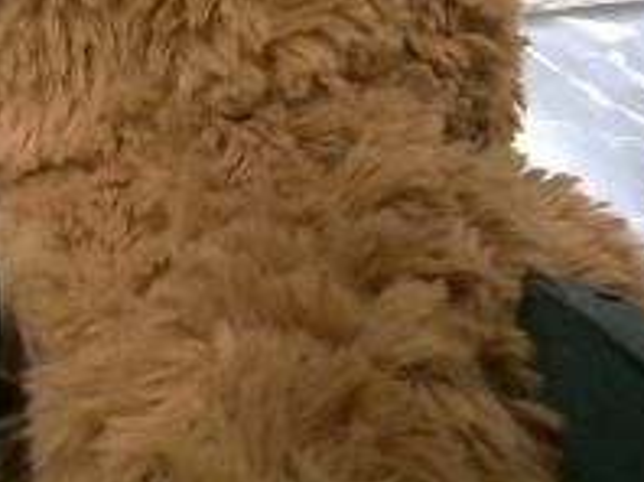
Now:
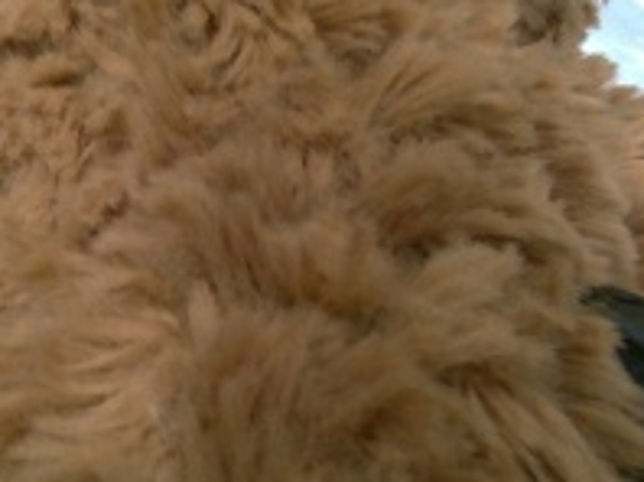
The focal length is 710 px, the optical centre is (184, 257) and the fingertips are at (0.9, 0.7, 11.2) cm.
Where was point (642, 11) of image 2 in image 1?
[599, 99]
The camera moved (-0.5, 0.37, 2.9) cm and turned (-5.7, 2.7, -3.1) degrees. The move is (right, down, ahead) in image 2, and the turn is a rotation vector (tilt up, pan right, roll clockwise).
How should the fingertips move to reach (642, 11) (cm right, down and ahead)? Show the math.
Same point in image 1: (599, 99)
Lens distortion: small
Without the rotation = (599, 99) rotated by (5.7, -2.7, 3.1) degrees = (575, 50)
Shift in x = 575 - 642 = -67 px
Pixels from centre = 575 - 184 = 391 px
Depth = (focal length × move right - pixels from centre × move ahead) / shift = (710 × (-0.5) - 391 × 2.9) / (-67) = (-355 - 1133.9) / (-67) = -1488.9 / (-67) = 22.2 cm
Right of the camera ≈ 14.5 cm
Down from the camera ≈ -7.7 cm
Offset = (right, down, depth) - fingertips = (14.5, -7.7, 22.2) - (0.9, 0.7, 11.2) = (13.6, -8.4, 11.0) cm
Is that point where the fingertips would close? no
